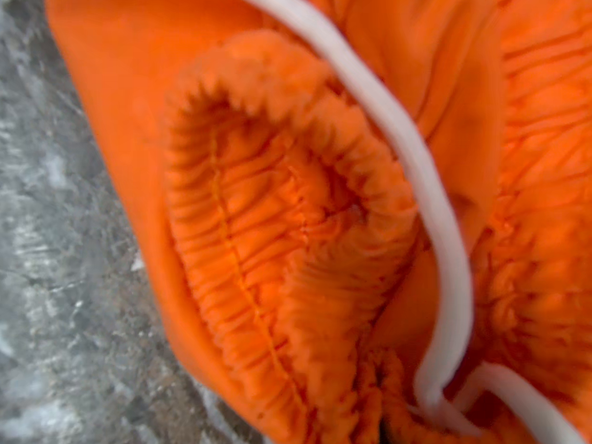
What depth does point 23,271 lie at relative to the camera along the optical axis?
0.096 meters

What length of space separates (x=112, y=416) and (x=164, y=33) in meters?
0.097

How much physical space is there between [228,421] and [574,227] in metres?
0.106

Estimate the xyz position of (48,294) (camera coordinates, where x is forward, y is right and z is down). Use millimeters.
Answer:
(96, -68, 19)

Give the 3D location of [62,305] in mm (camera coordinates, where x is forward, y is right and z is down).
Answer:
(97, -65, 22)

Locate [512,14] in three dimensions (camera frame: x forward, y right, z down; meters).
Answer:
(0.059, 0.042, -0.037)

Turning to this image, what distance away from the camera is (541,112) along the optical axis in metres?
0.061

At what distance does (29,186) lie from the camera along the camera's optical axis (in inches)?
3.86

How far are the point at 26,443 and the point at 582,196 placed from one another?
5.79 inches

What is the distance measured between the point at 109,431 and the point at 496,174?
12.0cm

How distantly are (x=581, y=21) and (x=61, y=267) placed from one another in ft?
0.444

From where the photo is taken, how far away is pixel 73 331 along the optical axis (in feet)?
0.317

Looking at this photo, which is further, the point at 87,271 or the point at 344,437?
the point at 87,271

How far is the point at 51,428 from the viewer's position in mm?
93

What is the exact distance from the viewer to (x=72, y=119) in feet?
0.333

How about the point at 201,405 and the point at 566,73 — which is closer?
the point at 566,73

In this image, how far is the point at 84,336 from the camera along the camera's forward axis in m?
0.097

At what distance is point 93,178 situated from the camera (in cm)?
10.1

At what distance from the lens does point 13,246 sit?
0.096 m

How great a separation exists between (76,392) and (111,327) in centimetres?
1.8

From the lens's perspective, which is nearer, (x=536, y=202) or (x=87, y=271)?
(x=536, y=202)
